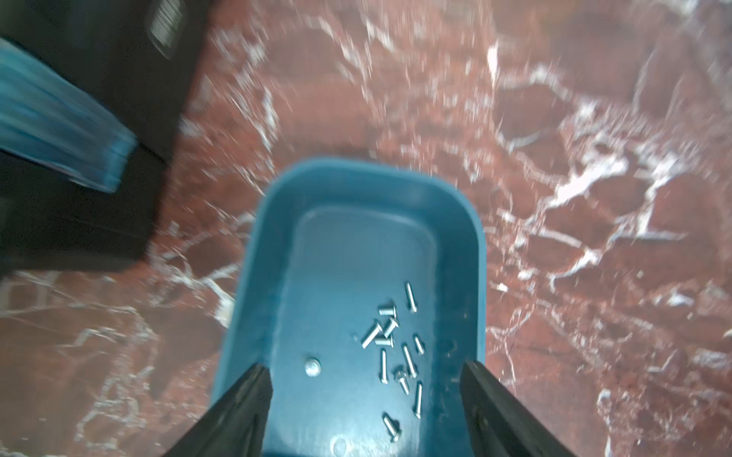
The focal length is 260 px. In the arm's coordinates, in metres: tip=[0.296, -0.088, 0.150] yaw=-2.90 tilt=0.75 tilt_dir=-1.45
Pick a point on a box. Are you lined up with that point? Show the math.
Box: pixel (368, 170)
Where the gripper would land if lowered straight down: (348, 333)
Error right in the picture ≈ 0.011 m
Error up in the picture ≈ 0.114 m
Picture right, in the arm's axes = (cos(yaw), sin(yaw)) = (cos(-2.90), sin(-2.90)) = (-0.971, -0.239)
Picture up, in the arm's axes = (-sin(yaw), cos(yaw)) = (0.239, -0.971)
Move = error right × picture right + error up × picture up = 0.011 × (-0.971, -0.239) + 0.114 × (0.239, -0.971) = (0.017, -0.113) m
Goal = tip + move = (0.296, -0.088) + (0.017, -0.113) = (0.313, -0.201) m
Distance to move = √(0.017² + (-0.113)²) = 0.114 m
Lined up (within 0.02 m)? 0.114 ≥ 0.02, so no
